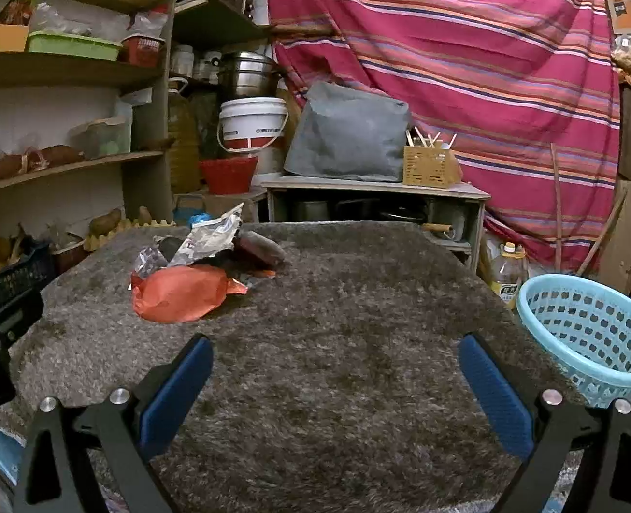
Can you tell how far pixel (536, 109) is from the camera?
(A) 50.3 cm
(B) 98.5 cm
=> B
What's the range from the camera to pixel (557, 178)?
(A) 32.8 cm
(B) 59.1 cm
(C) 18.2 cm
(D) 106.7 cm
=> D
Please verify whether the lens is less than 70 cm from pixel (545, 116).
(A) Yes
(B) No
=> B
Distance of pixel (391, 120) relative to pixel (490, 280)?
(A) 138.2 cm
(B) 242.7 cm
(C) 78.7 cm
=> C
